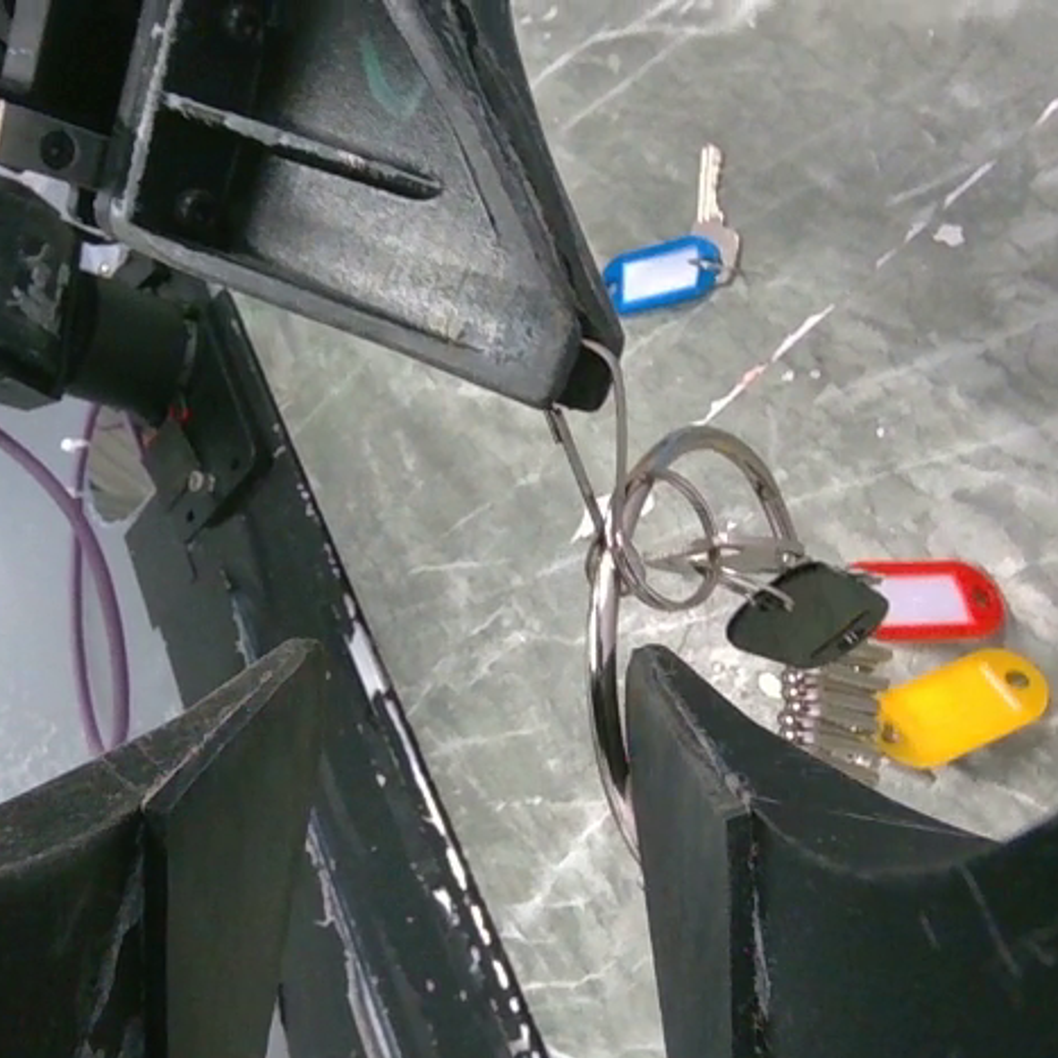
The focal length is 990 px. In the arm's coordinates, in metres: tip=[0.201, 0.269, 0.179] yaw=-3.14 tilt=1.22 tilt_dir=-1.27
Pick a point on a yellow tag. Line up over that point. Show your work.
Yellow tag: at (966, 703)
Going straight down, the gripper lands at: (872, 716)
Gap right in the picture ≈ 0.031 m
Gap up in the picture ≈ 0.001 m
Picture right, in the arm's axes = (cos(yaw), sin(yaw)) = (cos(-3.14), sin(-3.14)) = (-1.000, -0.002)
Picture up, in the arm's axes = (-sin(yaw), cos(yaw)) = (0.002, -1.000)
Move = gap right * picture right + gap up * picture up = 0.031 * (-1.000, -0.002) + 0.001 * (0.002, -1.000) = (-0.031, -0.001) m
New position = tip + move = (0.201, 0.269) + (-0.031, -0.001) = (0.170, 0.268) m
Length of the move = sqrt((-0.031)^2 + (-0.001)^2) = 0.031 m
Lined up before moving (within 0.02 m)? 0.031 >= 0.02, so no
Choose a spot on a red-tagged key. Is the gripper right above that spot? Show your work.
Red-tagged key: at (945, 599)
Going straight down, the gripper lands at: (872, 716)
Gap right in the picture ≈ 0.027 m
Gap up in the picture ≈ 0.029 m
Picture right, in the arm's axes = (cos(yaw), sin(yaw)) = (cos(-3.14), sin(-3.14)) = (-1.000, -0.002)
Picture up, in the arm's axes = (-sin(yaw), cos(yaw)) = (0.002, -1.000)
Move = gap right * picture right + gap up * picture up = 0.027 * (-1.000, -0.002) + 0.029 * (0.002, -1.000) = (-0.027, -0.029) m
New position = tip + move = (0.201, 0.269) + (-0.027, -0.029) = (0.174, 0.240) m
Length of the move = sqrt((-0.027)^2 + (-0.029)^2) = 0.040 m
Lined up (within 0.02 m)? 0.040 >= 0.02, so no
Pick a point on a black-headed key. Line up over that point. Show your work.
Black-headed key: at (805, 621)
Going straight down, the gripper lands at: (872, 716)
Gap right in the picture ≈ 0.032 m, ignoring height (the point only appears left of the landing spot because of the viewpoint)
Gap up in the picture ≈ 0.009 m
Picture right, in the arm's axes = (cos(yaw), sin(yaw)) = (cos(-3.14), sin(-3.14)) = (-1.000, -0.002)
Picture up, in the arm's axes = (-sin(yaw), cos(yaw)) = (0.002, -1.000)
Move = gap right * picture right + gap up * picture up = 0.032 * (-1.000, -0.002) + 0.009 * (0.002, -1.000) = (-0.032, -0.009) m
New position = tip + move = (0.201, 0.269) + (-0.032, -0.009) = (0.169, 0.260) m
Length of the move = sqrt((-0.032)^2 + (-0.009)^2) = 0.033 m
Lined up before moving (within 0.02 m)? 0.033 >= 0.02, so no
